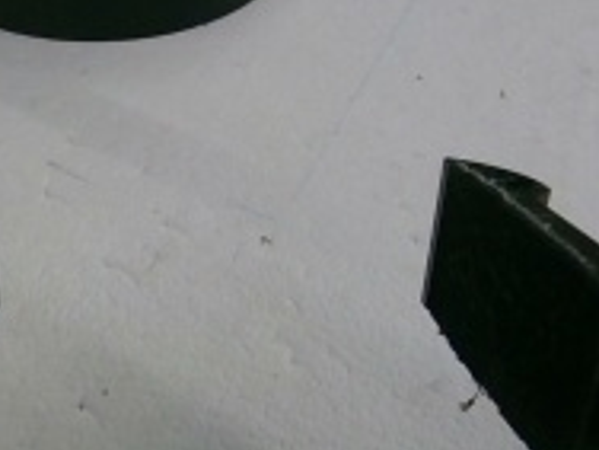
| nearer to lens (the surface at (x=199, y=218) / the surface at (x=33, y=1)) | The surface at (x=199, y=218). |
| deeper object, the surface at (x=533, y=46) vs the surface at (x=317, y=103) | The surface at (x=533, y=46). |
| the surface at (x=167, y=445) range from camera | 140 millimetres. |
| the surface at (x=103, y=161) distance from viewpoint | 190 millimetres. |
| depth reading for the surface at (x=514, y=68) | 246 millimetres. |
